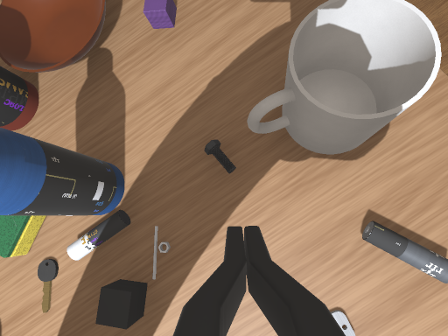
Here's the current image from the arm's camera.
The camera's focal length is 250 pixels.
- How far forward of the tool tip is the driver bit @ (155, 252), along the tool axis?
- Around 0.086 meters to go.
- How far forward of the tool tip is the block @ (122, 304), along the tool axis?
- Around 0.046 meters to go.
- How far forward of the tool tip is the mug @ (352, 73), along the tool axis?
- Around 0.136 meters to go.
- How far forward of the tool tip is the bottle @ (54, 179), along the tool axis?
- Around 0.046 meters to go.
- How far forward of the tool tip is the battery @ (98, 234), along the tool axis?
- Around 0.090 meters to go.
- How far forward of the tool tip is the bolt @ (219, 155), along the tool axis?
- Around 0.113 meters to go.
